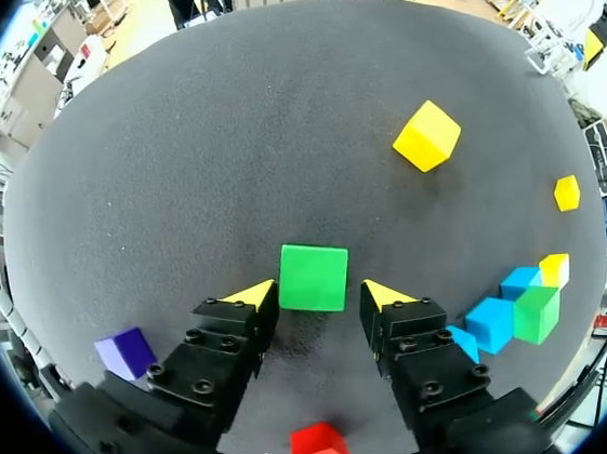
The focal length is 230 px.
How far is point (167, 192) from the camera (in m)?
0.122
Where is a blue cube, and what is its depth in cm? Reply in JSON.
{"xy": [489, 321], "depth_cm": 10.9}
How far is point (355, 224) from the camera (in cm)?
13.5
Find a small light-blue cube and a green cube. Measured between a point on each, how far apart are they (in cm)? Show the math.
Small light-blue cube: at (463, 338), depth ≈ 10.6 cm
Green cube: at (312, 270), depth ≈ 9.8 cm
Gap in the image plane ≈ 10.9 cm
Depth gap = 10.6 - 9.8 = 0.8 cm
Distance = √(gap in the image plane² + depth gap²) = √(10.9² + 0.8²) = 10.9 cm
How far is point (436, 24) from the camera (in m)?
0.199
